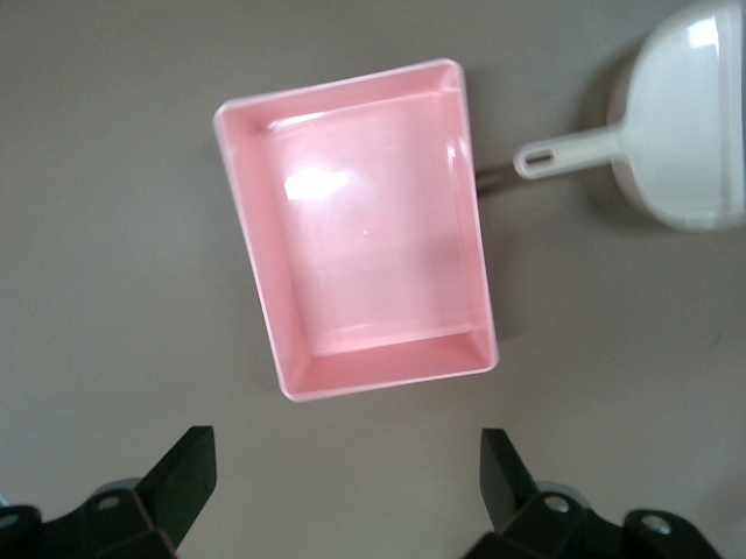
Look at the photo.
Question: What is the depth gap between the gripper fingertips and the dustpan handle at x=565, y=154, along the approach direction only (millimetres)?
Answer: 322 mm

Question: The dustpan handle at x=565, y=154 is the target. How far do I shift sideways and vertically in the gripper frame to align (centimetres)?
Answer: Right 20.8 cm; up 17.1 cm

